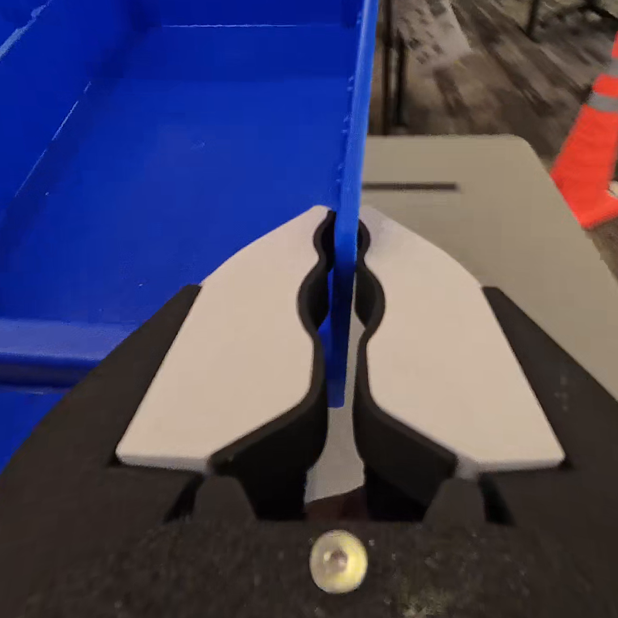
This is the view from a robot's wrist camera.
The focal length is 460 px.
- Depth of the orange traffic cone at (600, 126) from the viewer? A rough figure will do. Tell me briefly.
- Approximately 147 centimeters.
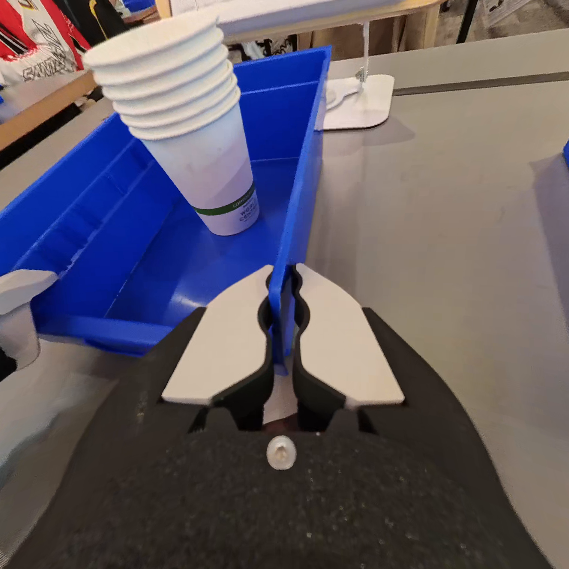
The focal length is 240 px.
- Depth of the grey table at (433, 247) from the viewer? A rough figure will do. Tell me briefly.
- Approximately 21 centimeters.
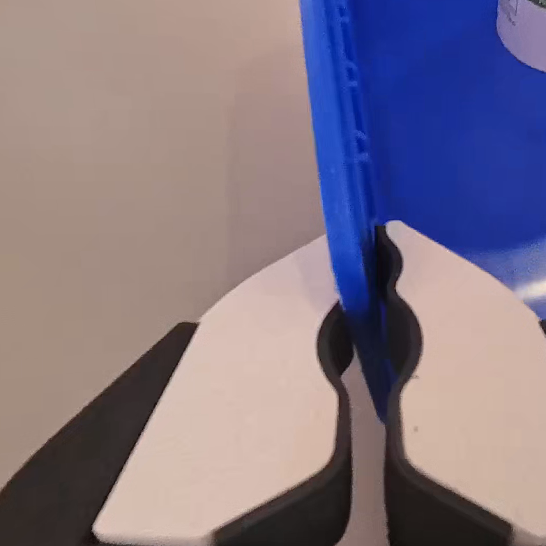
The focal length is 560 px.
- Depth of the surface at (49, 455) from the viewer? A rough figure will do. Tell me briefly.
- Approximately 8 centimeters.
